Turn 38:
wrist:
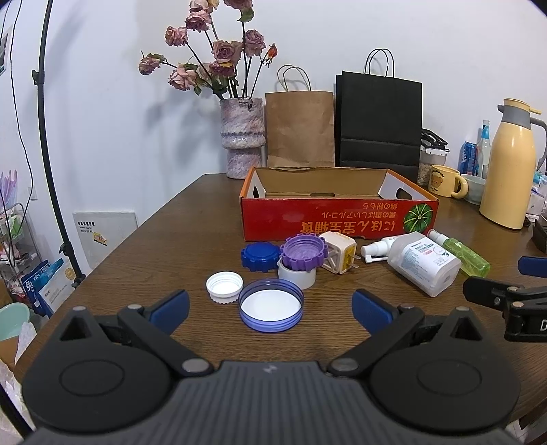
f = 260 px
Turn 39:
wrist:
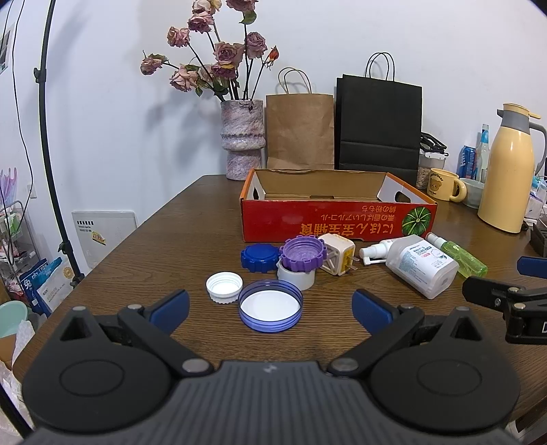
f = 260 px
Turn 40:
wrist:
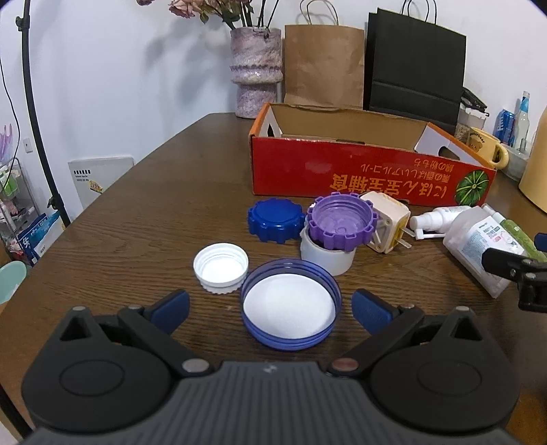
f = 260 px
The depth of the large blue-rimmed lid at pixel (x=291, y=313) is 16.8 cm.
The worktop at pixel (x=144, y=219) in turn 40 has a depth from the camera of 26.2 cm.
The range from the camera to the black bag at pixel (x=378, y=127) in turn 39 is 66.4 cm.
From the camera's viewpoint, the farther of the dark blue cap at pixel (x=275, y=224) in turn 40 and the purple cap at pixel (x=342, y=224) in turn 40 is the dark blue cap.
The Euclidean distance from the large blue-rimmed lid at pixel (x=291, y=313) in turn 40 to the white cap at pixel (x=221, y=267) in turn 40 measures 6.1 cm.
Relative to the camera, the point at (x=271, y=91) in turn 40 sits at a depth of 59.5 cm.
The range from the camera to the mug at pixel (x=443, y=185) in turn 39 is 62.8 cm.
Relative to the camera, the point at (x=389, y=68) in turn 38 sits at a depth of 66.7 cm.
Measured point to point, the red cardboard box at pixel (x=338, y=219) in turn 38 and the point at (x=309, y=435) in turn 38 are 36.8 cm apart.
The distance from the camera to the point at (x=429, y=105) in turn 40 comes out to 51.0 cm.
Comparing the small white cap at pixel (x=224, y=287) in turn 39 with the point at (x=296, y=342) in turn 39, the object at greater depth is the small white cap at pixel (x=224, y=287) in turn 39.
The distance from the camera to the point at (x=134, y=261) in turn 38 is 35.5 cm.
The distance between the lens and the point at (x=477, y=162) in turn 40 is 28.5 cm.
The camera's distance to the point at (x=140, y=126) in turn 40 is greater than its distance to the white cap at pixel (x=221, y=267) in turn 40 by 59.6 cm.
